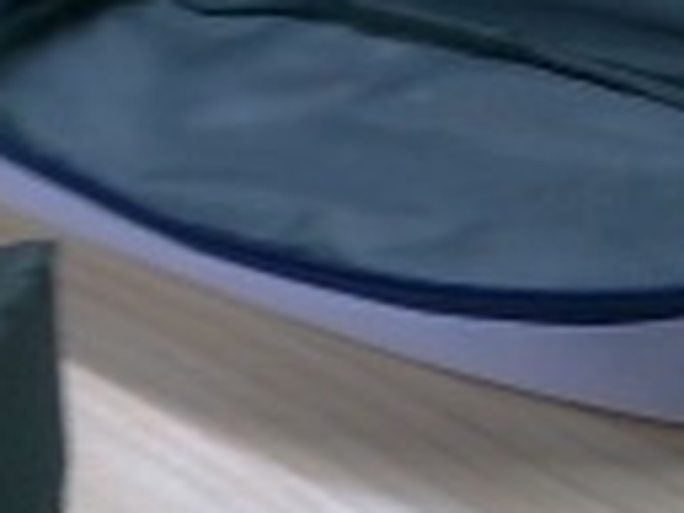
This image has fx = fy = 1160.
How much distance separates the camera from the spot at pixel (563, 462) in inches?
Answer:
8.7 in
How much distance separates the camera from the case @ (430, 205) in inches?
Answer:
10.1 in
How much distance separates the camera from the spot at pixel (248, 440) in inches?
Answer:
9.2 in
